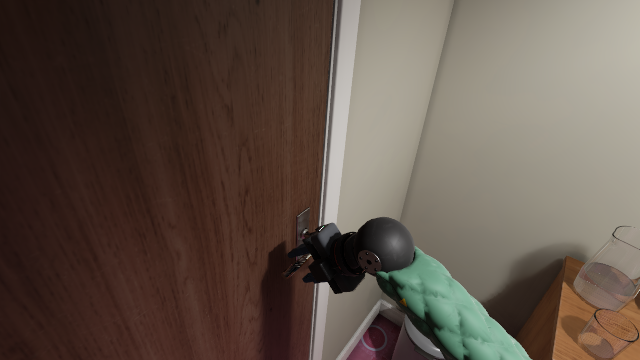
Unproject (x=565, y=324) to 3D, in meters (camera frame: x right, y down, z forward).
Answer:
(0.618, 0.364, 0.811)

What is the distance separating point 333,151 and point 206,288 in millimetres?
350

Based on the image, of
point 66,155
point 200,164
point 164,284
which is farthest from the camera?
point 164,284

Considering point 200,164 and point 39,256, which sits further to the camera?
point 200,164

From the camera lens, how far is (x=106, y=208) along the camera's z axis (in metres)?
0.346

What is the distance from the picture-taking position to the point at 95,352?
1.319 ft

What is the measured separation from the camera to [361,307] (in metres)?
1.425

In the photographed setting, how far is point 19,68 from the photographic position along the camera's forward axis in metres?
0.250

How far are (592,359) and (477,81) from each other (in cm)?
77.0

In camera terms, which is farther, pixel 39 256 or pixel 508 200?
pixel 508 200

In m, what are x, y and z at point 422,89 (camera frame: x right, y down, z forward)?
(0.320, -0.282, 1.005)

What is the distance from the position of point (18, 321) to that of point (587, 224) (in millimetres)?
1276

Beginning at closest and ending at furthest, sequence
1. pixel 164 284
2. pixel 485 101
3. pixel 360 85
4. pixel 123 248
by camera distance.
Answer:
pixel 123 248 < pixel 164 284 < pixel 360 85 < pixel 485 101

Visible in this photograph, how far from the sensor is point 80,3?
0.265 m

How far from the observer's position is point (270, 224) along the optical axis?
60.9 cm

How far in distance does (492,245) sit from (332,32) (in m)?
1.008

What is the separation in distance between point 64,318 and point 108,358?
0.349ft

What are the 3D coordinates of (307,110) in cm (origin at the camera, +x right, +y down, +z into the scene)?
(-2.2, -12.3, 56.9)

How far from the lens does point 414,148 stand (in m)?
1.172

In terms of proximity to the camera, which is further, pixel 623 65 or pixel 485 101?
pixel 485 101

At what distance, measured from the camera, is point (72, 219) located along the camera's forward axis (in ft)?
1.057

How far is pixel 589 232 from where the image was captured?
38.26 inches

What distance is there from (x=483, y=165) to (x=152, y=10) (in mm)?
1055
